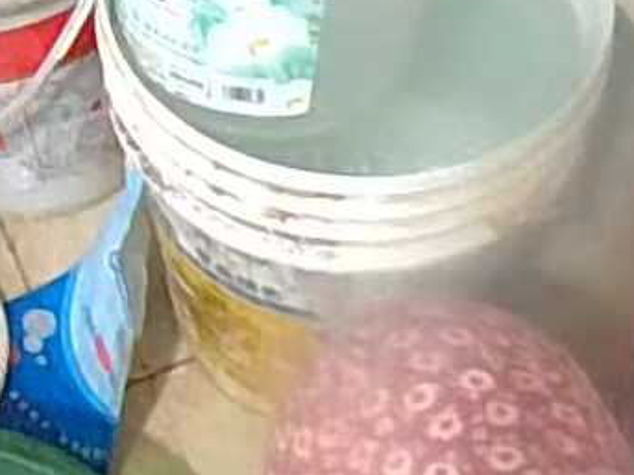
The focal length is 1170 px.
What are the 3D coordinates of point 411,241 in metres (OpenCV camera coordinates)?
(0.052, 0.002, 0.660)

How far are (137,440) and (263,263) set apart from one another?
0.914 feet

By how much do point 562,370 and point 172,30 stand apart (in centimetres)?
30.0

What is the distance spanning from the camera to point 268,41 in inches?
24.47

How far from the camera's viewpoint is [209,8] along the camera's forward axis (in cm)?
61.1

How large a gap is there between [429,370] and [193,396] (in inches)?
21.34

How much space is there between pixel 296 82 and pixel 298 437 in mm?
258

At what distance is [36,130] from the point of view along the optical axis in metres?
0.895

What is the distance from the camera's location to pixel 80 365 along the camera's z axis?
36.63 inches

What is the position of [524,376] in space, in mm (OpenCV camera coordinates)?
(73, 49, 430)

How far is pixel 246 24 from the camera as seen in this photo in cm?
61.4

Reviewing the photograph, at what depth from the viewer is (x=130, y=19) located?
65.4 centimetres

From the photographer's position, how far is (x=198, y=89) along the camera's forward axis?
0.657 metres

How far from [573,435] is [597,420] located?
1.8 cm

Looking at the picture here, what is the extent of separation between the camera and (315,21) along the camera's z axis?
614mm

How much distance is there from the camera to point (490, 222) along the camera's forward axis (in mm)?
673

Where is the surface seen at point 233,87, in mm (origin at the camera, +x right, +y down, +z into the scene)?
(-47, -84, 651)
